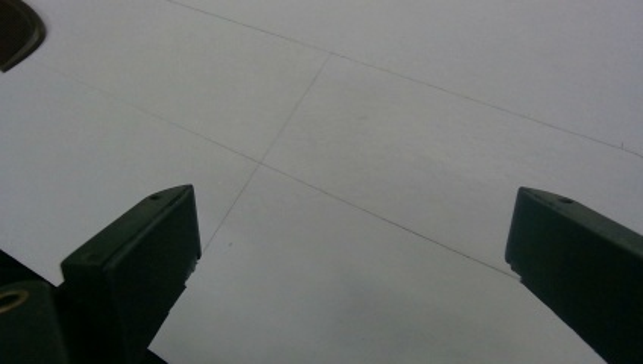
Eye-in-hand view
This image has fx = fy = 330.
**What distance separates point (413, 152) from the camera? Give it in millimetres. No need to be exact.**
190 mm

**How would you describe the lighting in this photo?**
Dim and fairly dull

**please estimate depth for the spot at pixel (17, 29)
Give it in millimetres. No need to be exact.**
255 mm

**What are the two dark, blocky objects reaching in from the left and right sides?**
Gripper fingers

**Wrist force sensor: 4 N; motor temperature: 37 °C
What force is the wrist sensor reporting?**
The wrist force sensor reads 4 N.

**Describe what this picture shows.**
Two dark gripper fingers are open above a pale surface marked with thin straight lines, with part of a dark, rounded object at the top left corner.

